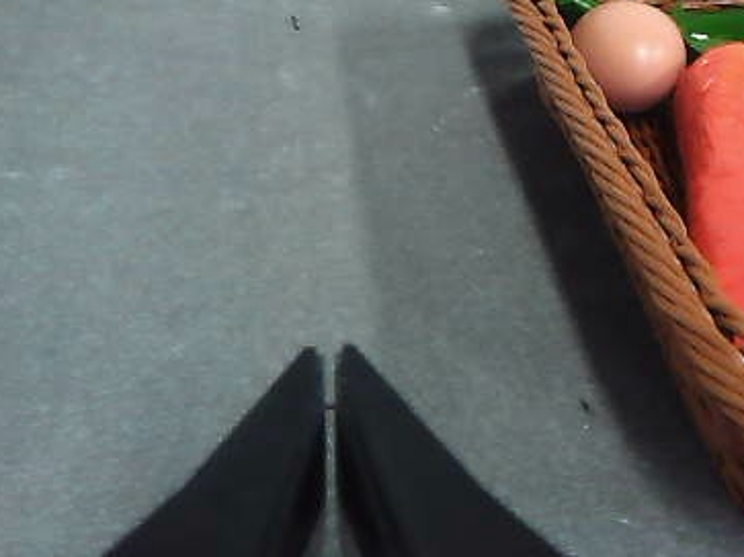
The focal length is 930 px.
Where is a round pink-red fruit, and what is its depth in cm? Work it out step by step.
Pixel: (628, 52)
Edges: (604, 3), (664, 98)
Span in pixels = sqrt((664 - 604)^2 + (98 - 3)^2) = 112 px
True span: about 4.5 cm
Distance from the camera = focal length * true span / span in pixels = 930 * 4.5 / 112 = 37.4 cm
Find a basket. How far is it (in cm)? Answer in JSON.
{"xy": [624, 187], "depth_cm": 25.4}
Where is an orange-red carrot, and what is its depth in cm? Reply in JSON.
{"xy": [734, 179], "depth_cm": 29.2}
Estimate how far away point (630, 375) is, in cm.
28.0
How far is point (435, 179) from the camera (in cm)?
36.4
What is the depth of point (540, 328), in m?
0.296
